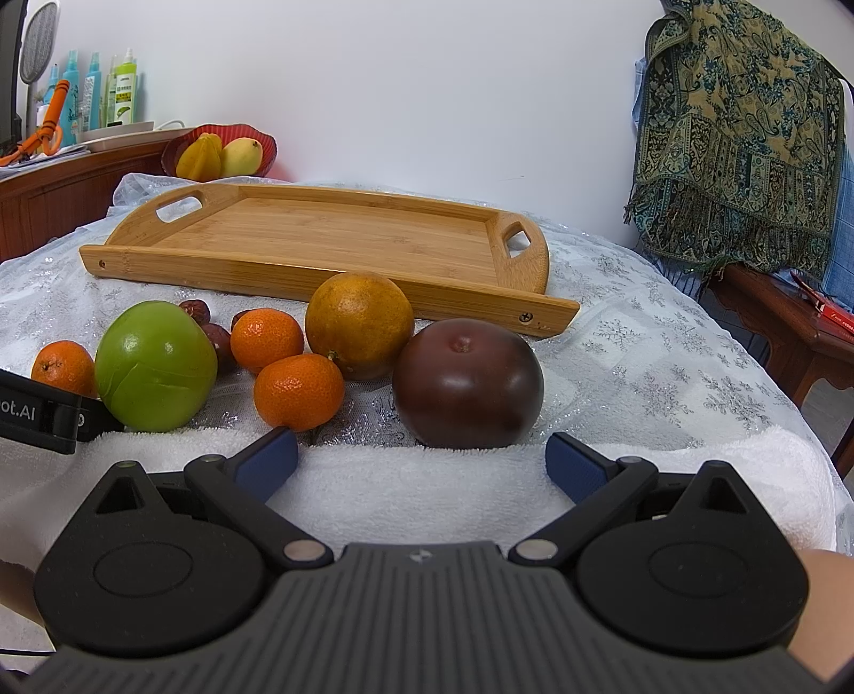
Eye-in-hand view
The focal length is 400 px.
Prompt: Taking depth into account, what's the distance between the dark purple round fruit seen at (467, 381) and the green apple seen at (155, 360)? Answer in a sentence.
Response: I'd say 123 mm.

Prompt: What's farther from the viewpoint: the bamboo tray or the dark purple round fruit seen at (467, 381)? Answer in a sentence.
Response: The bamboo tray sits farther back.

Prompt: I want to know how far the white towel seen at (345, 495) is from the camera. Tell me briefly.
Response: Estimated at 126 mm.

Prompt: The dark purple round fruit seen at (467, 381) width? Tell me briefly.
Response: Something like 63 mm.

